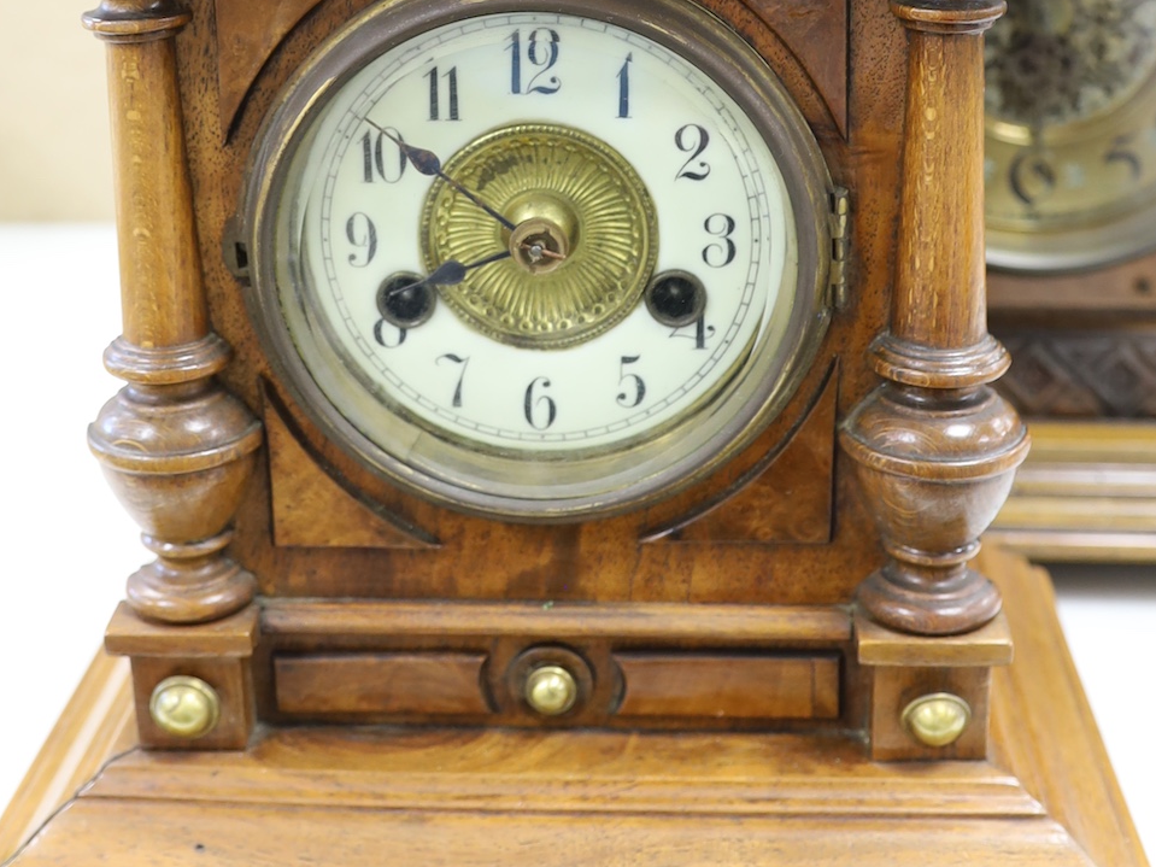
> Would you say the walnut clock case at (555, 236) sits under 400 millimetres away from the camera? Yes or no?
No.
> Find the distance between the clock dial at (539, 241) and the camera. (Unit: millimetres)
Approximately 624 millimetres.
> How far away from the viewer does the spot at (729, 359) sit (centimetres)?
Approximately 62.9 centimetres.
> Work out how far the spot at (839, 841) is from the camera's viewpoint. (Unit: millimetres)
Approximately 612 millimetres.
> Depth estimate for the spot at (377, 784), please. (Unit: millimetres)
Approximately 632 millimetres.
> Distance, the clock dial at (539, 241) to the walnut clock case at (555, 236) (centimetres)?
Approximately 0.4 centimetres.
